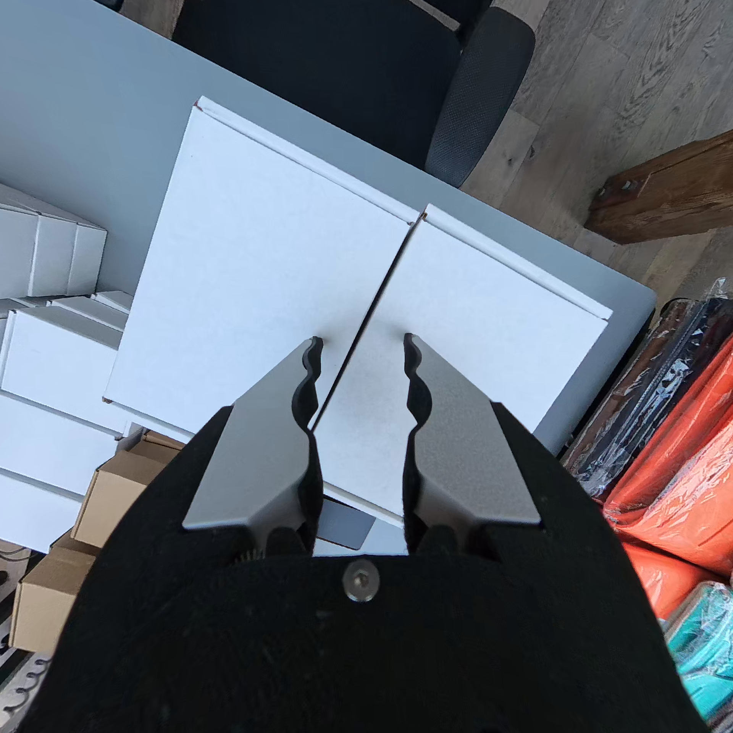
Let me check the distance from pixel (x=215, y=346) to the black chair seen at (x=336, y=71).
27.0 inches

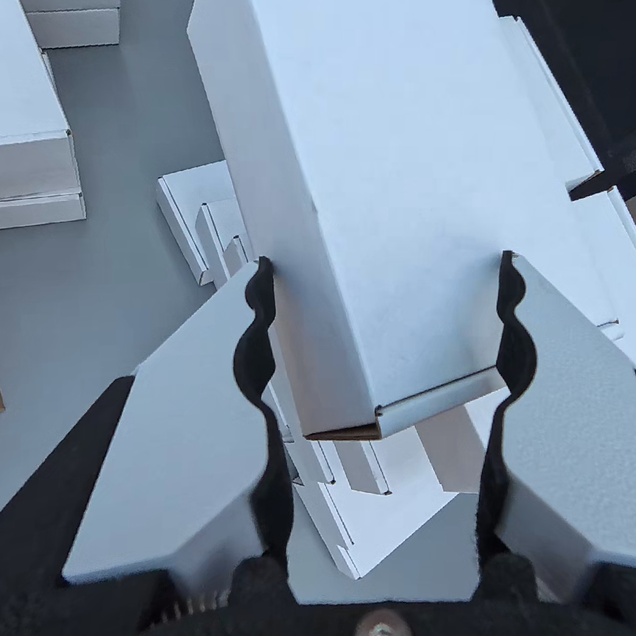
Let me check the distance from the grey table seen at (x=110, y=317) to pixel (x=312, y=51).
17.2 inches

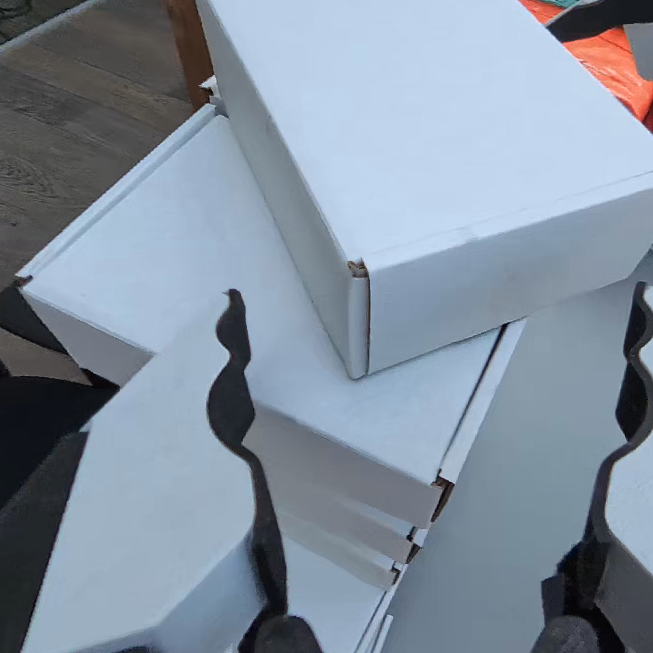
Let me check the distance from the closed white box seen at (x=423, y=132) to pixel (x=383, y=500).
4.6 inches

